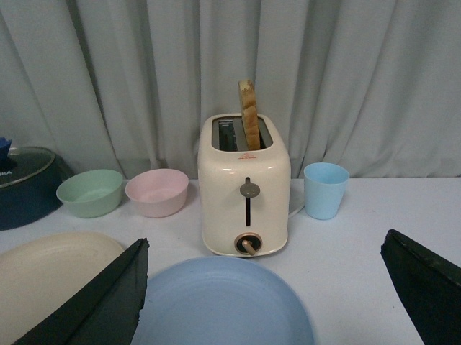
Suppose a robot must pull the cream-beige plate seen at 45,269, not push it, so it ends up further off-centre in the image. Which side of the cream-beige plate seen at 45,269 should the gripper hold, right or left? left
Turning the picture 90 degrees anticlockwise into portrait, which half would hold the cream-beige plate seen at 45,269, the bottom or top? bottom
